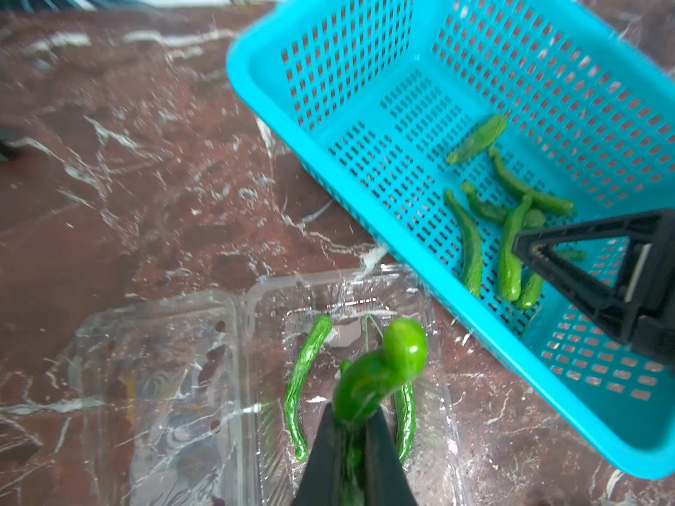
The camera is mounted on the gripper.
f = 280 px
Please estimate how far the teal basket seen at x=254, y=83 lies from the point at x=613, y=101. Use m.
approximately 0.305m
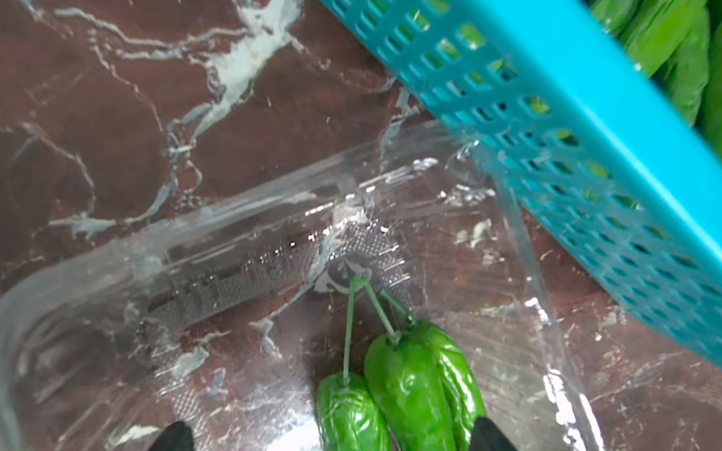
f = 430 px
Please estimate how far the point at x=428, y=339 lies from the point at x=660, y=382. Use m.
approximately 0.122m
